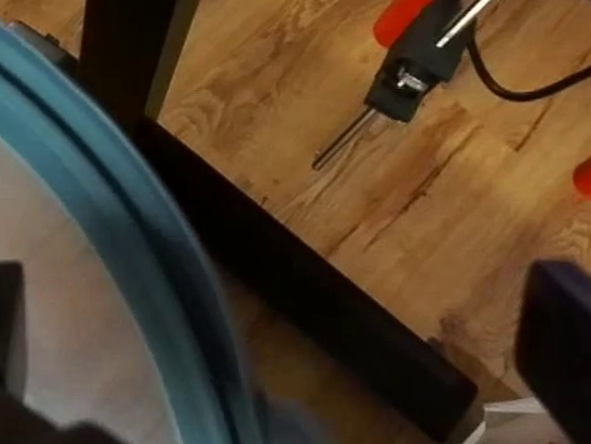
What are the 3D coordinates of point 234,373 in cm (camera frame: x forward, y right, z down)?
(18.3, -1.2, 3.0)

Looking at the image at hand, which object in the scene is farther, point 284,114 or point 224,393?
point 284,114

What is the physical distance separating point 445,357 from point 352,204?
8.53 inches

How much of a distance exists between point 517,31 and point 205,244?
1.762ft

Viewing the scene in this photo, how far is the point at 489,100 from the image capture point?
1253 mm

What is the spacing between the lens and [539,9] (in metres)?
1.319

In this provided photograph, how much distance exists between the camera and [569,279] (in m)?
0.161

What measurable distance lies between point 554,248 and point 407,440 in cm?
31.2

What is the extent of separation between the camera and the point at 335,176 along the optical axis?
1172 mm

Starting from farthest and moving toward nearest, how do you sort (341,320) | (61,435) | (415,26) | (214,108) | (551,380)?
(214,108) > (341,320) > (415,26) > (551,380) > (61,435)

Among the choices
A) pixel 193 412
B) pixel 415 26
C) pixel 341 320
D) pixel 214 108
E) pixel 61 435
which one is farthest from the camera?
pixel 214 108

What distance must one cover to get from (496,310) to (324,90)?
0.341 m

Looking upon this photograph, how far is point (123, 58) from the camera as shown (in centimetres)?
81.3

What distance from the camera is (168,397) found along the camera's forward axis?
0.614 ft

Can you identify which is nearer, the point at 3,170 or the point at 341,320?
the point at 3,170

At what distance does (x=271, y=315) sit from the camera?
1.095 m

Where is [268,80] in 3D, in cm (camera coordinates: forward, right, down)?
(118.5, -3.6, -18.1)

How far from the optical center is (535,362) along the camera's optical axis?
16.8 centimetres

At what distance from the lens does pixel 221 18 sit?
47.07 inches

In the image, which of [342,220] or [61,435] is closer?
[61,435]

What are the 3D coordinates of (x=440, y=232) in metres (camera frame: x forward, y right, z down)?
(1.189, 0.172, 0.012)

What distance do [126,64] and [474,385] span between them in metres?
0.532

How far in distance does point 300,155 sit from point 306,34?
16.8 centimetres
